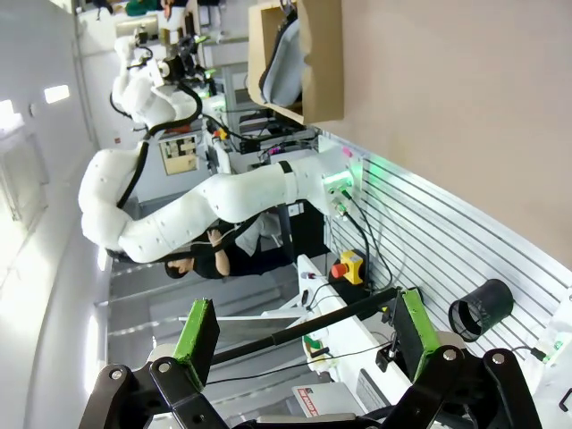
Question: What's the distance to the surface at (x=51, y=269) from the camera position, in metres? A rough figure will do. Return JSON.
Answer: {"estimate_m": 2.4}

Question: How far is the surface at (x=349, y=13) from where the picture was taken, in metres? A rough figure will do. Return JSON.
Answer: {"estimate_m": 0.5}

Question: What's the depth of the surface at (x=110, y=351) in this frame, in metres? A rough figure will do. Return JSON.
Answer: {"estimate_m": 3.1}

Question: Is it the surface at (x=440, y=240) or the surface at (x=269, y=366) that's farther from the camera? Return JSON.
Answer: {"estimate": "surface at (x=269, y=366)"}

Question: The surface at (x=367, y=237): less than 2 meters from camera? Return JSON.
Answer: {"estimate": true}

